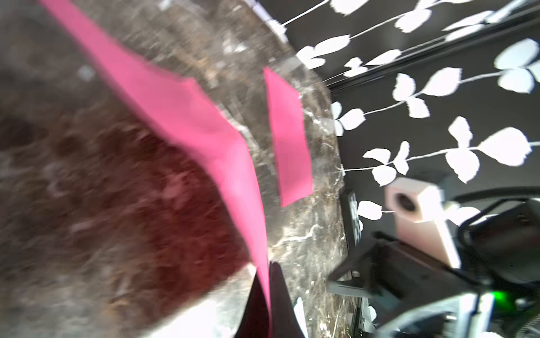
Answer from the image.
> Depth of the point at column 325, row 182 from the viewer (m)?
The point at column 325, row 182 sits about 0.514 metres away.
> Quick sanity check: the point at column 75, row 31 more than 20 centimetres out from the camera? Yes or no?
No.
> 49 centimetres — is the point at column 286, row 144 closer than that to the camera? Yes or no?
Yes.
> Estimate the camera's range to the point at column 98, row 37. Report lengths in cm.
Maybe 11.8 centimetres.
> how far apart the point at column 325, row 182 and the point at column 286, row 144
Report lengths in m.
My estimate is 0.236 metres.
